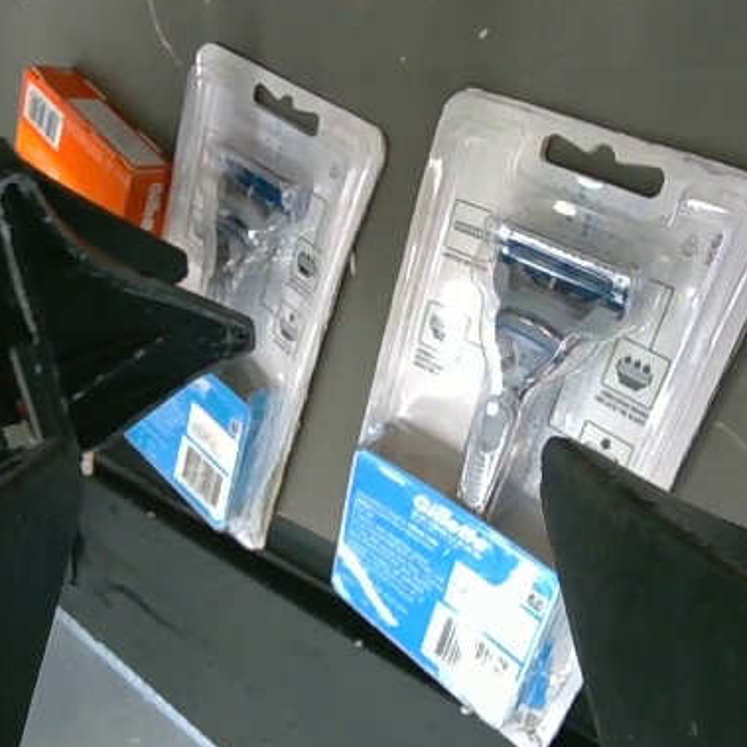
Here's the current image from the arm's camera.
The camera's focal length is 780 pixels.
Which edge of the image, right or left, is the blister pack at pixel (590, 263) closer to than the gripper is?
right
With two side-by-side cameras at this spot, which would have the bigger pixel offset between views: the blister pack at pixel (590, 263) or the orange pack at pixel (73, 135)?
the blister pack
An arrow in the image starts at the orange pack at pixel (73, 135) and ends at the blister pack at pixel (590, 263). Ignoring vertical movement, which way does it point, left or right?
right
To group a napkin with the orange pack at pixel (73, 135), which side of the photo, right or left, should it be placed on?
left
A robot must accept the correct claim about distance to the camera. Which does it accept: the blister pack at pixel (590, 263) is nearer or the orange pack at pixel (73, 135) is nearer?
the blister pack is nearer
